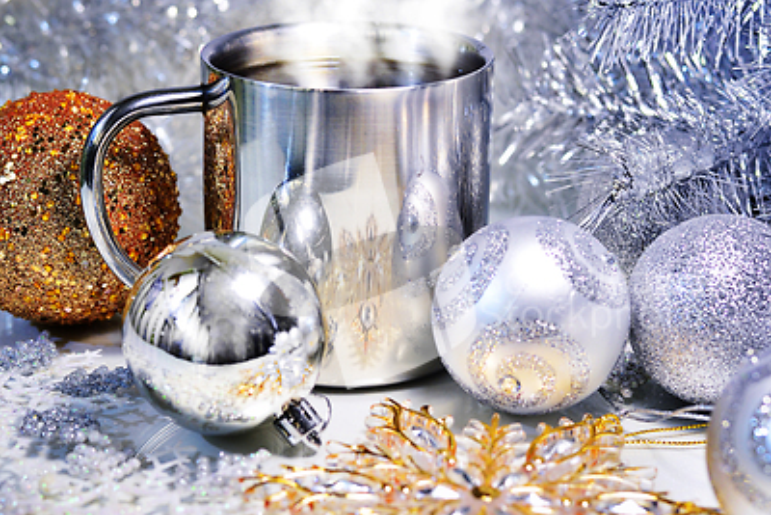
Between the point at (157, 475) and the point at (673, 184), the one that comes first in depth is the point at (157, 475).
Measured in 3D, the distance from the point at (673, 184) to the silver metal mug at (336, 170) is 11.7 cm.
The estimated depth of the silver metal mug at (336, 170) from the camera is 41.6 cm.
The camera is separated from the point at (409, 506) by 37.1 cm.
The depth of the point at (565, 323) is 40.3 cm.
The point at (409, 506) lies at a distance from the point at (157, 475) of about 7.2 cm.
